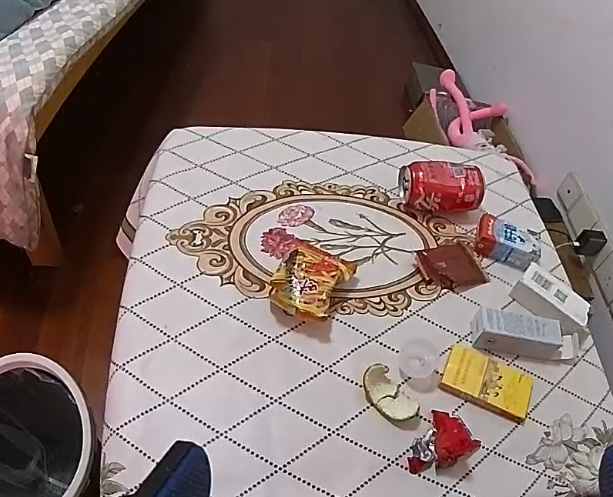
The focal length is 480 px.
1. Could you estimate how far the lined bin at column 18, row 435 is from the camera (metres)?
I'd say 0.641 metres.
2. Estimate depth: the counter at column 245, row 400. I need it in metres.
That's 0.424 metres.
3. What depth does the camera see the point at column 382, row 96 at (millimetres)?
About 1657 millimetres.
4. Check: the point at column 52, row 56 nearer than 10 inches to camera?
nope
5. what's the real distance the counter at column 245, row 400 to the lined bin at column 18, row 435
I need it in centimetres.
About 51.2 centimetres apart.
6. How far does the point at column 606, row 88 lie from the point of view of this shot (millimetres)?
873 millimetres or so.
